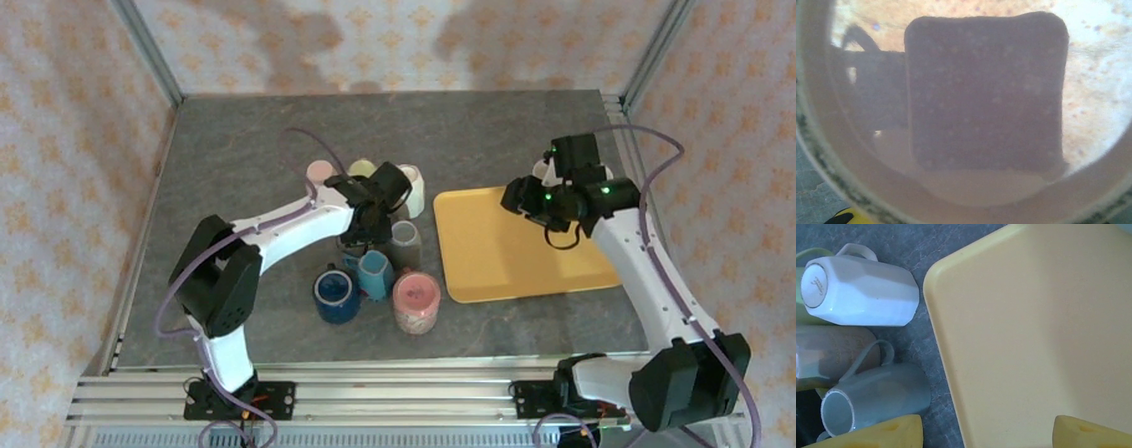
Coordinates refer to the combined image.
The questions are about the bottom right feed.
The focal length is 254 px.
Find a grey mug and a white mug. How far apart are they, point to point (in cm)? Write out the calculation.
Grey mug: pixel (875, 401), depth ≈ 26.3 cm
White mug: pixel (862, 292), depth ≈ 26.2 cm
Gap across the image ≈ 11.5 cm
Depth gap = 26.3 - 26.2 = 0.1 cm
Straight-line distance = √(gap across the image² + depth gap²) = √(11.5² + 0.1²) = 11.5 cm
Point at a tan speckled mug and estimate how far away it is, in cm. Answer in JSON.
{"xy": [824, 355], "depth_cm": 29.1}
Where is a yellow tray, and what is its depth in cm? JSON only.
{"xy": [1050, 340], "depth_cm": 26.2}
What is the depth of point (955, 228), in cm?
31.1
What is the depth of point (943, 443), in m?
0.32
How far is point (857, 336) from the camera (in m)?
0.34
